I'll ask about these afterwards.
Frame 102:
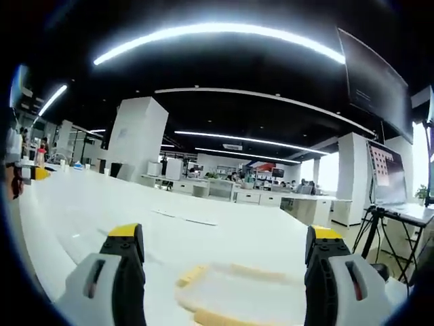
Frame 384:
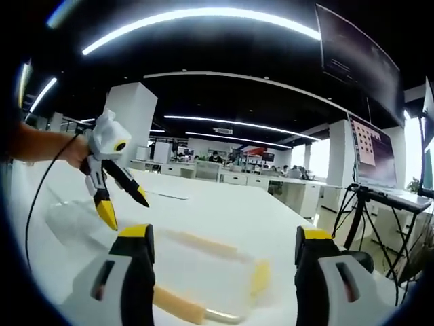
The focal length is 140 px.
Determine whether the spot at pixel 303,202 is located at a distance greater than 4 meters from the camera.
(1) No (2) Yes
(1) No
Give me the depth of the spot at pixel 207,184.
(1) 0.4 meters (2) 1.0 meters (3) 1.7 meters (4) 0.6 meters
(2) 1.0 meters
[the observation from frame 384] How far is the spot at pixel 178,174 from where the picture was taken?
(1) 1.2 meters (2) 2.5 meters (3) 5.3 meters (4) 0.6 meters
(2) 2.5 meters
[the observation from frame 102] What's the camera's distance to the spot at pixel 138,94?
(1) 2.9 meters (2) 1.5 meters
(1) 2.9 meters
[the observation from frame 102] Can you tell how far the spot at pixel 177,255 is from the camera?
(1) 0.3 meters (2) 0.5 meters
(1) 0.3 meters
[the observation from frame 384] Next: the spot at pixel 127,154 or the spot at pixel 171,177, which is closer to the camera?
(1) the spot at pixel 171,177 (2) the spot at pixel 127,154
(1) the spot at pixel 171,177
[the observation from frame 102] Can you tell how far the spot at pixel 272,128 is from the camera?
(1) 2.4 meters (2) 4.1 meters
(2) 4.1 meters
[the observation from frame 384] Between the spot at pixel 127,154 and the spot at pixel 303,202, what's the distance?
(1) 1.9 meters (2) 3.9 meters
(2) 3.9 meters
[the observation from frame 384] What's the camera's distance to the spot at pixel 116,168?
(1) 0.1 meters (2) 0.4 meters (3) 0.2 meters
(3) 0.2 meters
